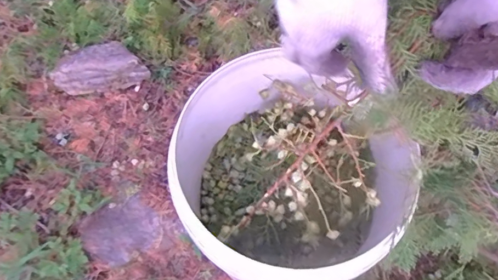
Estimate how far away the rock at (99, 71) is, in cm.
92.3
